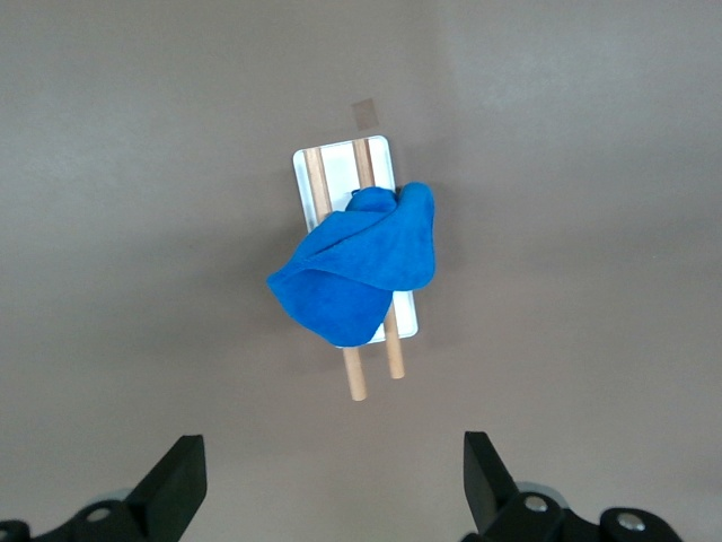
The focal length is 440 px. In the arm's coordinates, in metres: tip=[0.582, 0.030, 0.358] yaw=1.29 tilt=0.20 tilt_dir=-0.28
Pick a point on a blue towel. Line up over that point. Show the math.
Blue towel: pixel (369, 251)
Where the gripper would land: (351, 276)
Error right in the image ≈ 0.016 m
Error up in the image ≈ 0.028 m
Image right, in the arm's axes = (cos(yaw), sin(yaw)) = (cos(1.29), sin(1.29)) = (0.277, 0.961)
Image up, in the arm's axes = (-sin(yaw), cos(yaw)) = (-0.961, 0.277)
Move = error right × image right + error up × image up = 0.016 × (0.277, 0.961) + 0.028 × (-0.961, 0.277) = (-0.022, 0.023) m
New position = tip + move = (0.582, 0.030) + (-0.022, 0.023) = (0.560, 0.053) m
Distance to move = √((-0.022)² + 0.023²) = 0.032 m
Lined up to begin with (within 0.02 m)? 0.032 ≥ 0.02, so no
